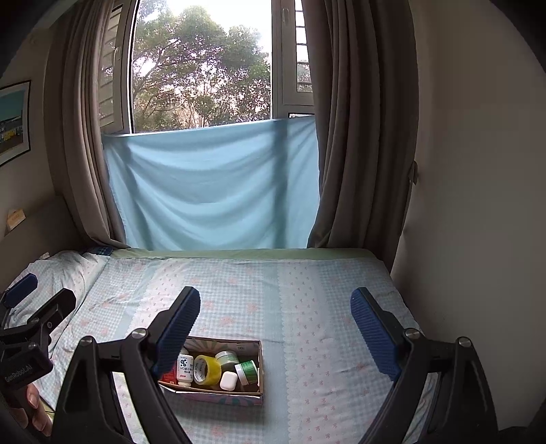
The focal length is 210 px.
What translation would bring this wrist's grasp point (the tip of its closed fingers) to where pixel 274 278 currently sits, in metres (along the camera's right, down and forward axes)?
(0.004, 0.153, 0.751)

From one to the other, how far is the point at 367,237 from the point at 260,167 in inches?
26.87

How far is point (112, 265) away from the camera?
2.989ft

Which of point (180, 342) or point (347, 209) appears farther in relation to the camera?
point (347, 209)

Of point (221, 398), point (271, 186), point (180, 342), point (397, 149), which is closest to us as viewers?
point (180, 342)

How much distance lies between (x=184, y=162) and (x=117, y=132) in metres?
0.527

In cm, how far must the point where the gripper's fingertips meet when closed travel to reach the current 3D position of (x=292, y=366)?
56.6

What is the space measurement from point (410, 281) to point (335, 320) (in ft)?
1.683

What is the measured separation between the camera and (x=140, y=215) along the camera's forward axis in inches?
46.12

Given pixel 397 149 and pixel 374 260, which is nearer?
pixel 397 149

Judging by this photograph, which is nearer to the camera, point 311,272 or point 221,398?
point 221,398

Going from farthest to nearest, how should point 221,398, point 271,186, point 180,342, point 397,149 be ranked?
point 271,186
point 397,149
point 221,398
point 180,342

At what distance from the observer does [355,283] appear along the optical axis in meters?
0.836

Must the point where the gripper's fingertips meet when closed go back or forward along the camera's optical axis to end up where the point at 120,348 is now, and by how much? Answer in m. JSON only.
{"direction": "back", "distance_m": 0.068}

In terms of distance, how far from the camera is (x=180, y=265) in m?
0.946

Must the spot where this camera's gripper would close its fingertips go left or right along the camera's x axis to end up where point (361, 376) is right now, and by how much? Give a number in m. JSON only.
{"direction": "right", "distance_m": 0.271}

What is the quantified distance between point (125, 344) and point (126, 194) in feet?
4.580

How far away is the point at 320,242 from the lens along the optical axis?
108.4 cm

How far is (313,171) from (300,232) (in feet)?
1.261

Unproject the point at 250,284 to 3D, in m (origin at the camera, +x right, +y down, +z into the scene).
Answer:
(-0.095, 0.209, 0.855)

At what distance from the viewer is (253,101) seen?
0.919 metres

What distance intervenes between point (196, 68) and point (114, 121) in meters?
0.591

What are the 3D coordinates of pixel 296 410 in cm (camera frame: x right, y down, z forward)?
(6.5, 48.8, 42.6)

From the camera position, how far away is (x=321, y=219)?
39.70 inches

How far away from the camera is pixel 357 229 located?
1029 mm

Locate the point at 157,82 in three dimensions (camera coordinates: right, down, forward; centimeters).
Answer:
(-65.4, -85.3, 80.8)

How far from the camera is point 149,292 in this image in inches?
31.18
